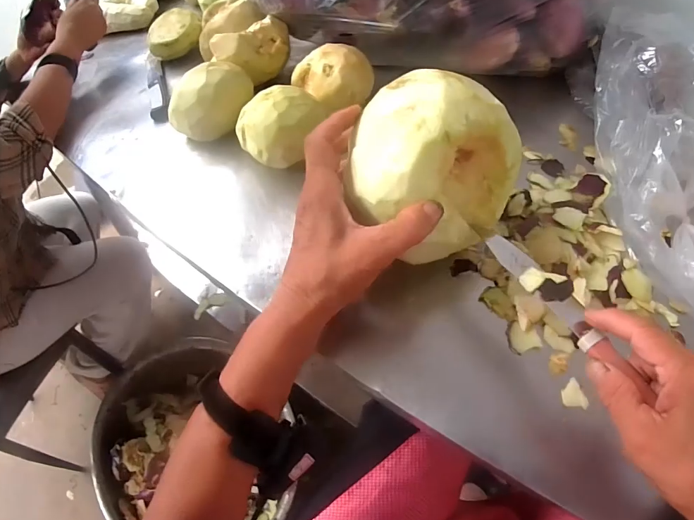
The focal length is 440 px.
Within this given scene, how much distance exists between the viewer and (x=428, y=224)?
0.863 feet

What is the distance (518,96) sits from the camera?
0.579 m

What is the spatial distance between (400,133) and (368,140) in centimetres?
2.5

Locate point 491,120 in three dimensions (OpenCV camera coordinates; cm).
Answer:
(9.2, -9.6, 27.0)

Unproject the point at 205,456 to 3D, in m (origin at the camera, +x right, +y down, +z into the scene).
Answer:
(-0.098, 0.124, 0.256)

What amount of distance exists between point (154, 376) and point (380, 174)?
2.993ft

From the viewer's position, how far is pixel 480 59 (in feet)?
1.540

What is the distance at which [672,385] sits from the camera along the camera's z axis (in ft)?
0.532

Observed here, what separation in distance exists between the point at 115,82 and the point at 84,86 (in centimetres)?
8.5

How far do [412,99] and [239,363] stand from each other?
0.686 feet

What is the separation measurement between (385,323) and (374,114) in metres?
0.185

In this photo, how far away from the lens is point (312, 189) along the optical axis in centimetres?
28.7

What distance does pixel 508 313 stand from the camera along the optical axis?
0.314 meters

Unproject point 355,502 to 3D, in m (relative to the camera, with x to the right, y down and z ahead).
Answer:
(0.001, 0.231, 0.370)

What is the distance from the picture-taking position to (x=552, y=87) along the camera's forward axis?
0.568 metres

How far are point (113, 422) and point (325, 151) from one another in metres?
1.042

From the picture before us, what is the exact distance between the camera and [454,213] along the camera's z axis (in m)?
0.301

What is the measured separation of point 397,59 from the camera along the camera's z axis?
51.2cm
